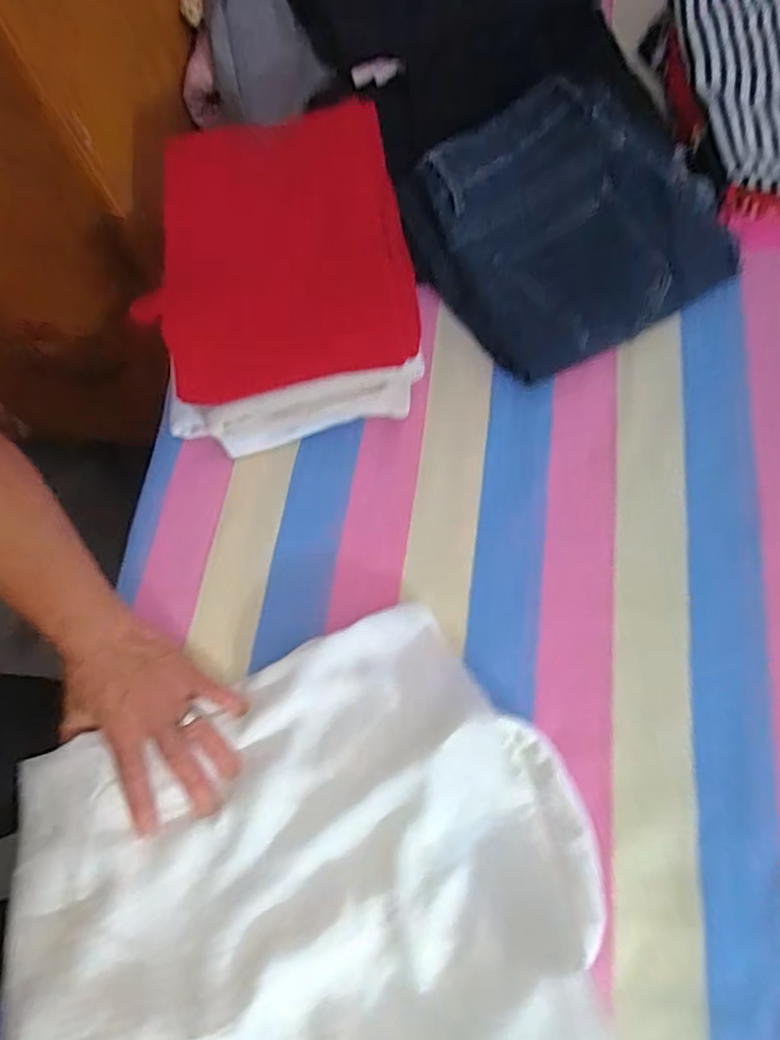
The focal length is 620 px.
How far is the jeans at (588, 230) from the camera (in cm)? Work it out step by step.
Opposite edges: (442, 300), (681, 156)
Real size: about 25.5 cm
Size in pixels = sqrt((681 - 442)^2 + (300 - 156)^2) = 279 px
Distance from the camera = focal length * real size / size in pixels = 620 * 25.5 / 279 = 56.7 cm
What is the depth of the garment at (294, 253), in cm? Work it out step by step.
Opposite edges: (131, 316), (410, 257)
Real size: about 23.4 cm
Size in pixels = sqrt((410 - 131)^2 + (316 - 257)^2) = 285 px
Distance from the camera = focal length * real size / size in pixels = 620 * 23.4 / 285 = 50.9 cm
